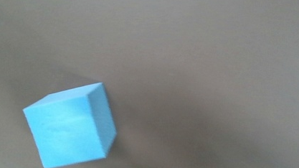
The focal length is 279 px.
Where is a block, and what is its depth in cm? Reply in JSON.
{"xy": [71, 126], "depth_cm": 24.4}
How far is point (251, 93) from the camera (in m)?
0.29
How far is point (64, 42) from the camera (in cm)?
28.5
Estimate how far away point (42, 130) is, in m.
0.25
